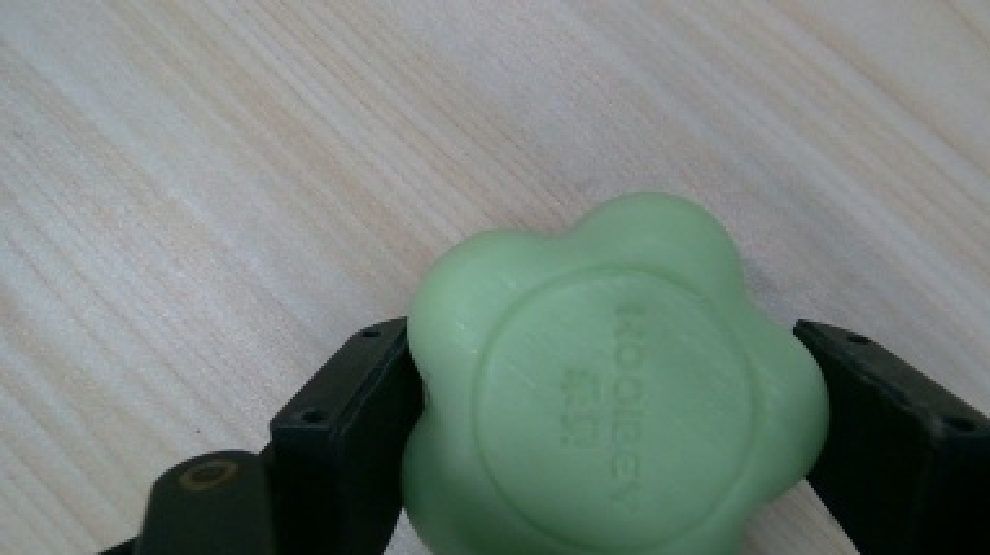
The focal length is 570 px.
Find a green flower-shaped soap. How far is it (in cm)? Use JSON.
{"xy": [623, 421], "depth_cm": 6.6}
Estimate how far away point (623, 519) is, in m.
0.067
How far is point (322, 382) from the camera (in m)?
0.074
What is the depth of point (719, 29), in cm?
11.9
